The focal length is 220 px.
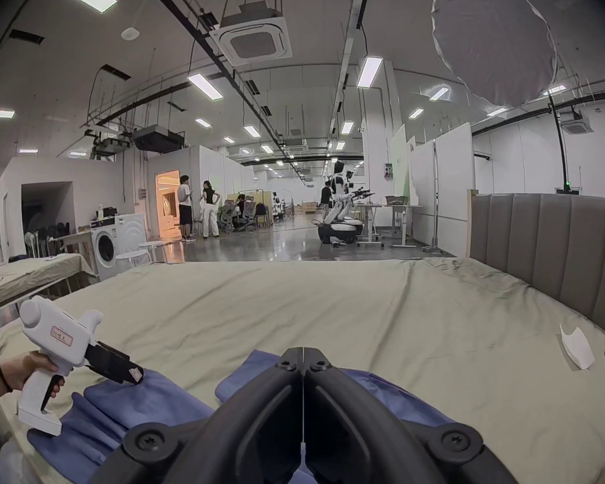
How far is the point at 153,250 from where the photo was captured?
226.1 centimetres

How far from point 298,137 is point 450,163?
23.082ft

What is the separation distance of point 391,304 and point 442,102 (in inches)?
359.73

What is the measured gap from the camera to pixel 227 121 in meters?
7.39

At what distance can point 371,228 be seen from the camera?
13.292 ft

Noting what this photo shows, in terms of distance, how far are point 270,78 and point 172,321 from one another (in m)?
7.92

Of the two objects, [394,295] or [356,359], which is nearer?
[356,359]

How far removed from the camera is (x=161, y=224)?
6986 millimetres

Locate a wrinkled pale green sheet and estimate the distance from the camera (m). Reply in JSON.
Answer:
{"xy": [333, 315], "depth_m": 0.521}

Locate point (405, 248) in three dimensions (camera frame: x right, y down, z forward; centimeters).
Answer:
(177.8, 9.3, 356.7)

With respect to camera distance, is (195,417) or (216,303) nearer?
(195,417)

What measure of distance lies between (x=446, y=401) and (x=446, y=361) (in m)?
0.10

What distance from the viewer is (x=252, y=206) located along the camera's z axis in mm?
7328

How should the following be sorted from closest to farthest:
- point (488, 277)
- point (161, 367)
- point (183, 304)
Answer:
point (161, 367) < point (183, 304) < point (488, 277)

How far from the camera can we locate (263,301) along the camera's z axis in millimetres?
621

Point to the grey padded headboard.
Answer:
(561, 239)

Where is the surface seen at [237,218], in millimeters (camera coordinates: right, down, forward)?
(-2094, -757, 6926)

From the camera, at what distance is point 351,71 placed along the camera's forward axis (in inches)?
219.68

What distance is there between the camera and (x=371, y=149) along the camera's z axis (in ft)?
19.37
